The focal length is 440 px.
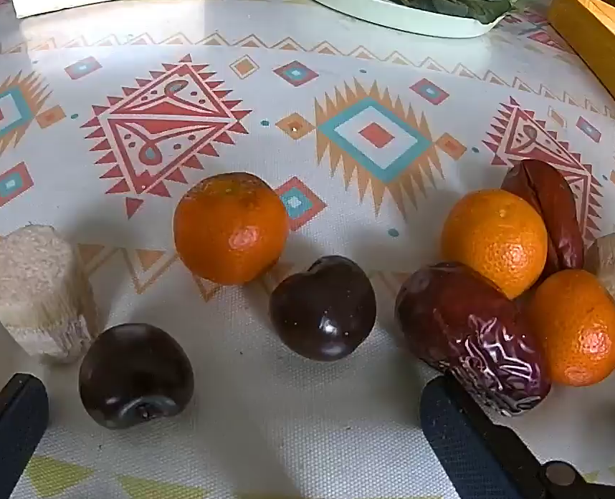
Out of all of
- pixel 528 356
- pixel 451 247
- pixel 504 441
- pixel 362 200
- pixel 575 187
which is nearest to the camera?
pixel 504 441

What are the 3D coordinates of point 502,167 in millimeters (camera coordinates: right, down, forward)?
(91, -37, 188)

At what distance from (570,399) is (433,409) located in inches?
2.40

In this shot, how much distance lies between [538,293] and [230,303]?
0.09m

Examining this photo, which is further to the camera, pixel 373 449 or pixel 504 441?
pixel 373 449

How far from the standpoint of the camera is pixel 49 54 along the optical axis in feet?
0.68

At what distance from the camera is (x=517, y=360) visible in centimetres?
10.1

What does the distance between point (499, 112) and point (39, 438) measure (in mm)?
248

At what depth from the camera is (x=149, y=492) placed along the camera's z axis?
93 millimetres

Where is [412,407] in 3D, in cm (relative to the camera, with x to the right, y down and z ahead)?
(3.1, 4.4, 11.8)

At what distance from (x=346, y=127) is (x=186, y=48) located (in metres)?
0.10

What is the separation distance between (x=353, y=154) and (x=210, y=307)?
8.8 centimetres

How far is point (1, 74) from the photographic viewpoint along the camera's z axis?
0.628 feet

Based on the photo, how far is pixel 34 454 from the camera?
0.09 m

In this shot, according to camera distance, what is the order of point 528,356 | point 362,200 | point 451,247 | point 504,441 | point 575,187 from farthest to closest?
point 575,187, point 362,200, point 451,247, point 528,356, point 504,441

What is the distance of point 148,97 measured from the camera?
0.18 metres

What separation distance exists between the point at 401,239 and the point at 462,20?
0.18m

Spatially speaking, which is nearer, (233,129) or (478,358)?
(478,358)

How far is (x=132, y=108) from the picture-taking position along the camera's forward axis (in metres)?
0.18

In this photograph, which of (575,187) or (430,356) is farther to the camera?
(575,187)

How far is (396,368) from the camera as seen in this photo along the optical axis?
0.12m

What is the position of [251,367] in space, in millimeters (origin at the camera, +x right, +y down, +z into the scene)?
(-15, 33, 118)

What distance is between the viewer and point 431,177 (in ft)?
0.57
